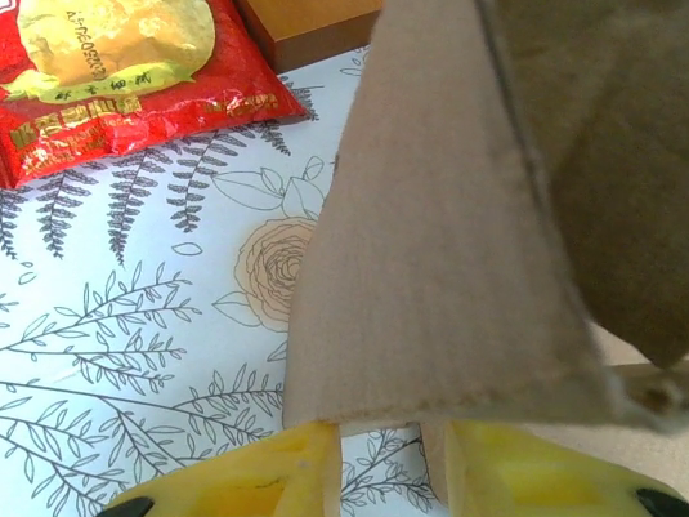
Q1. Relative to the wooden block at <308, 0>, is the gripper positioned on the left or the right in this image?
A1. Right.

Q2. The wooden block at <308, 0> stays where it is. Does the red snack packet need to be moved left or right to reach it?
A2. Right.

